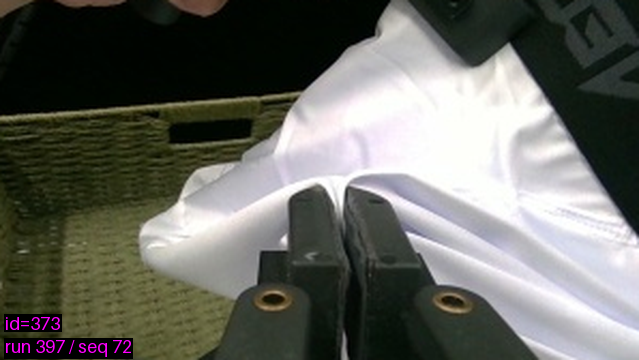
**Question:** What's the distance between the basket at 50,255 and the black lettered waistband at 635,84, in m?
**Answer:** 0.426

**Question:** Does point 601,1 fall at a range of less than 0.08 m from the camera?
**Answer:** no

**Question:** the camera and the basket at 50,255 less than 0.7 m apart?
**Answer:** yes

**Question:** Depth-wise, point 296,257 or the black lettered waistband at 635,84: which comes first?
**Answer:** point 296,257

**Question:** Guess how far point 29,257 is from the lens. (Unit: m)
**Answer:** 0.389

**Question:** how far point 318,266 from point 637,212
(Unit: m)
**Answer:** 0.089

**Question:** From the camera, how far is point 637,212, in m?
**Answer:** 0.119

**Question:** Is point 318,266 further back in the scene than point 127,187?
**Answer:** no

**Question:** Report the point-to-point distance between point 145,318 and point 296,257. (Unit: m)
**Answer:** 0.334

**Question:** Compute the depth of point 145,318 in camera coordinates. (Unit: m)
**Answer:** 0.366

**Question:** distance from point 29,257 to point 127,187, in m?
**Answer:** 0.105

